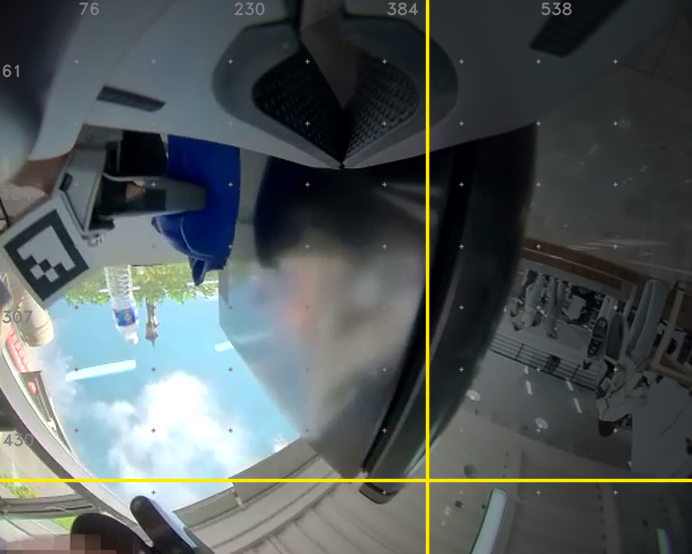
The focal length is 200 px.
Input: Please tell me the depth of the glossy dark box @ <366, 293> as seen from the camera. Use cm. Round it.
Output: 12 cm
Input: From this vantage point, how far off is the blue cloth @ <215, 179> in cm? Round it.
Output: 18 cm
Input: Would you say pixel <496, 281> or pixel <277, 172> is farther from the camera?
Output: pixel <277, 172>
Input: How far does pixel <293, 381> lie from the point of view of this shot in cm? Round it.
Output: 19 cm
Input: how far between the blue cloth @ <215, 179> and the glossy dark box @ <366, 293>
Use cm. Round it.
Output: 20 cm
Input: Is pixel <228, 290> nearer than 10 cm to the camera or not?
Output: nope
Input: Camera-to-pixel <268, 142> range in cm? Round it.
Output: 8 cm
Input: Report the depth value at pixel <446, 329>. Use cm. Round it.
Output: 9 cm
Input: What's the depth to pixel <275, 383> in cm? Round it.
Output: 22 cm
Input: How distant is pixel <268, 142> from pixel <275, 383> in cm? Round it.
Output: 24 cm
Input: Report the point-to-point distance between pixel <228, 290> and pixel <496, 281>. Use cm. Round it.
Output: 33 cm
